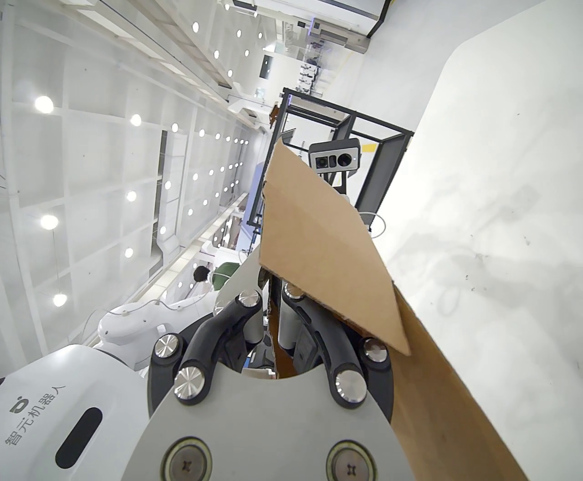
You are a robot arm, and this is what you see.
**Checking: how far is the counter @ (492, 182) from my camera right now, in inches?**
roughly 11.8 inches

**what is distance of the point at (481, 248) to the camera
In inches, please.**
roughly 11.6 inches

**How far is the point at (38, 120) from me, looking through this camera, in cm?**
roughly 216.5 centimeters

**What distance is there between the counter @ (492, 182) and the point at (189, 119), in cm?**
roughly 540.2 centimeters

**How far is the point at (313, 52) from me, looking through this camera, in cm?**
roughly 400.8 centimeters

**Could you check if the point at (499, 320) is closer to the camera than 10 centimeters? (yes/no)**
no

